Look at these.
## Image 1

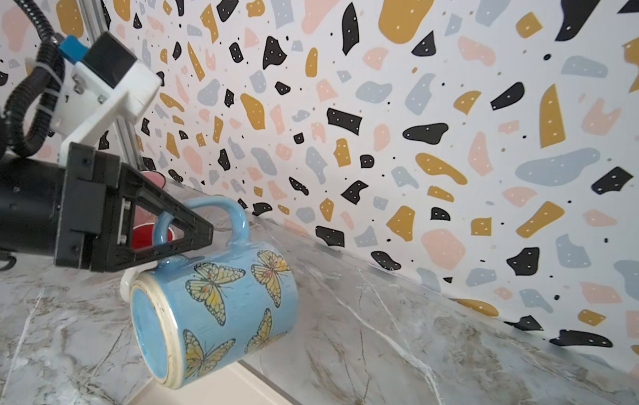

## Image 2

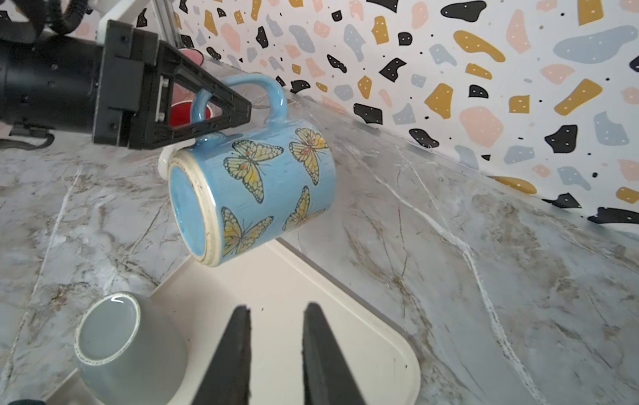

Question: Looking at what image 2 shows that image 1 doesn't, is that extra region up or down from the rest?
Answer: down

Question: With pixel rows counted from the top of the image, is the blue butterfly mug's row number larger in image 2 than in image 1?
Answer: no

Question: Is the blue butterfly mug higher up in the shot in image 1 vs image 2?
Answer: no

